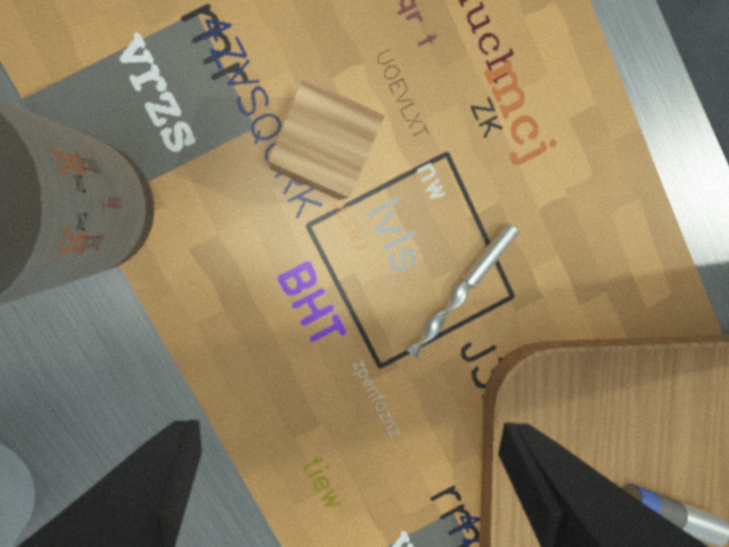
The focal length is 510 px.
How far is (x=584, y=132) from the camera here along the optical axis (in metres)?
0.239

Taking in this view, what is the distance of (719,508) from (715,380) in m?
0.067

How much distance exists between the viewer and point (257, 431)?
230mm

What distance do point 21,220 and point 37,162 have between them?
0.055 feet

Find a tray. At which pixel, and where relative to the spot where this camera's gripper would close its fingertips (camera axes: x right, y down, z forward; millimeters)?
(662, 426), offset (147, 36, 140)

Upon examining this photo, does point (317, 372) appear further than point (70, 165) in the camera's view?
Yes

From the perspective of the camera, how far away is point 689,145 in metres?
0.250

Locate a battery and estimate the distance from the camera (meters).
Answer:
[685, 515], 0.251 meters

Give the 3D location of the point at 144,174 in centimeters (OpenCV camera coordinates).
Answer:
(-9.3, -4.1, 20.8)

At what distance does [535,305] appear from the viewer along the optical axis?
9.65 inches

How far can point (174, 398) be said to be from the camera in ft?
0.734

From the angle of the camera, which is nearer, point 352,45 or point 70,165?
point 70,165

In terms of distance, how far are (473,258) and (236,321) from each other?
0.111 metres

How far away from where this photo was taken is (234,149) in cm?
21.4

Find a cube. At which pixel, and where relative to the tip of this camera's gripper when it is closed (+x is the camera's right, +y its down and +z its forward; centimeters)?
[325,140], offset (-1.2, -8.7, 6.9)

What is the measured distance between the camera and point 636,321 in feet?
0.834

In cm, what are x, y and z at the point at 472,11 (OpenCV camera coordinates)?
(4.6, -11.3, 22.5)

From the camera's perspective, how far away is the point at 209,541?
0.234 m

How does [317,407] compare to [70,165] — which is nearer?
[70,165]

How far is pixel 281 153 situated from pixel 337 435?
5.16 inches
